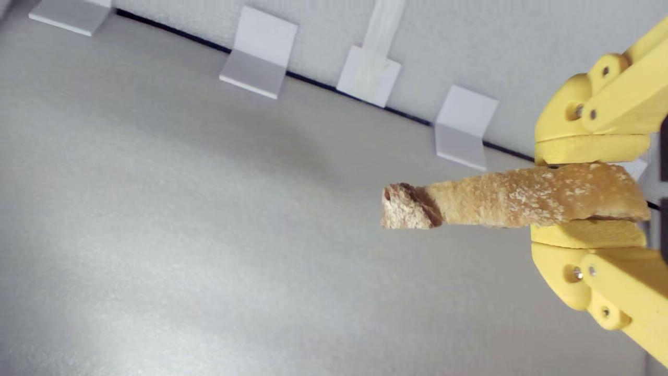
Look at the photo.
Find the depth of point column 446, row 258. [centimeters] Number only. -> 45.8
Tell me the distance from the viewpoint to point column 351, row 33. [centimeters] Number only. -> 50.6
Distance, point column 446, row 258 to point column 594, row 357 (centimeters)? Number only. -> 21.4
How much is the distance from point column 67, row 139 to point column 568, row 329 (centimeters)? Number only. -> 61.0
